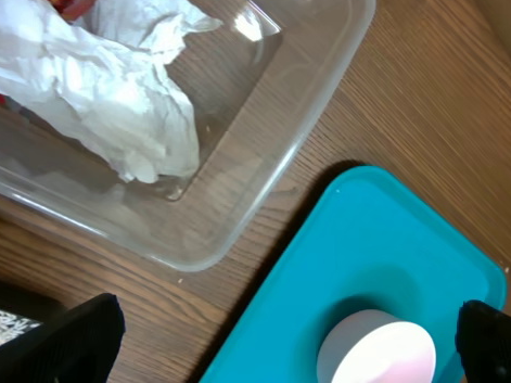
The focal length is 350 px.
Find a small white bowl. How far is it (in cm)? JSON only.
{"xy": [378, 348], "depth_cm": 33.6}
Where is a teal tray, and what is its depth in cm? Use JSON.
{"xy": [378, 256], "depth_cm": 35.1}
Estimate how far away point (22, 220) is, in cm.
22.8
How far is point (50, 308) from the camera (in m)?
0.24
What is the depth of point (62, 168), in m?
0.23
